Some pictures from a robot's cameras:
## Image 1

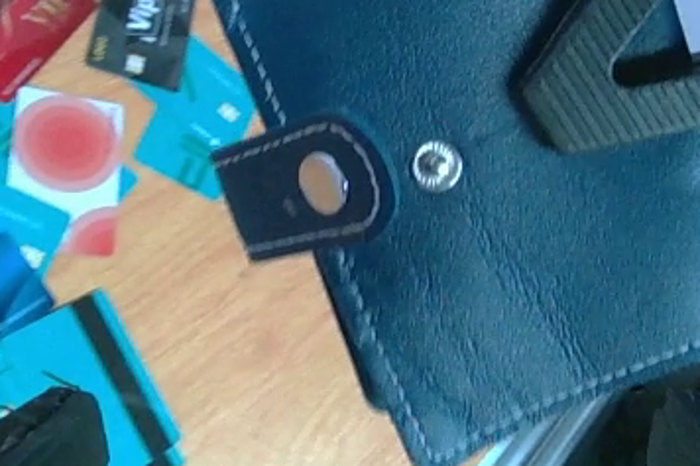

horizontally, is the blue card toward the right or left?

left

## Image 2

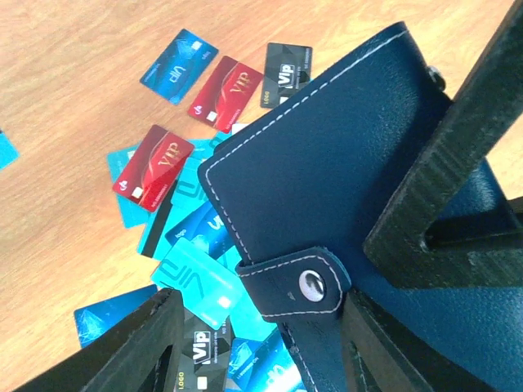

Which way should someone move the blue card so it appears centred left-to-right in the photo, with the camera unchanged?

right

